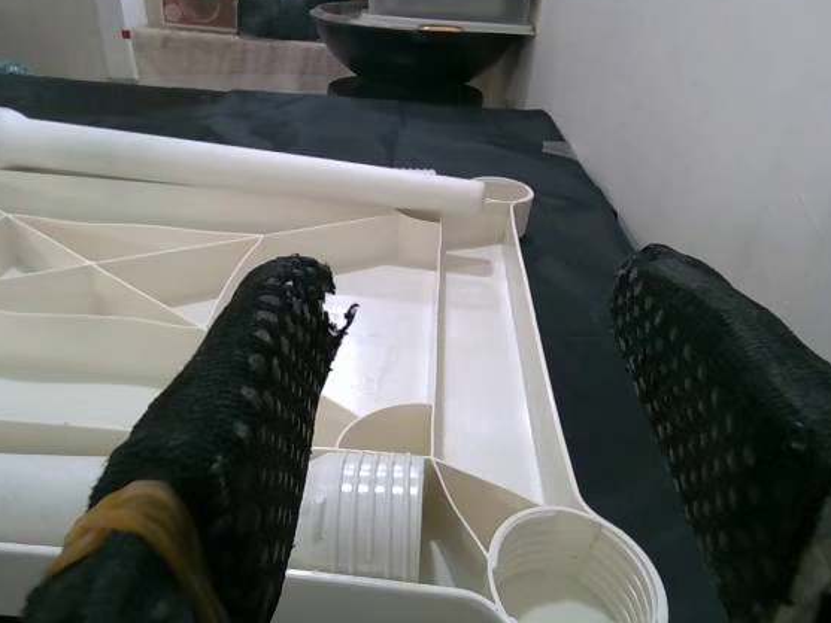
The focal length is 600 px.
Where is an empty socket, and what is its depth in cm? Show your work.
Pixel: (572, 586)
Edge pixels: (488, 564), (651, 564)
Apparent span = 651 - 488 = 163 px
Actual span ~ 5.1 cm
Depth = focal length * actual span / apparent span = 600 * 5.1 / 163 = 18.8 cm
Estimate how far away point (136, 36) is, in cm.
123.7
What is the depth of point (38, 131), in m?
0.409
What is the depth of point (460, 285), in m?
0.366
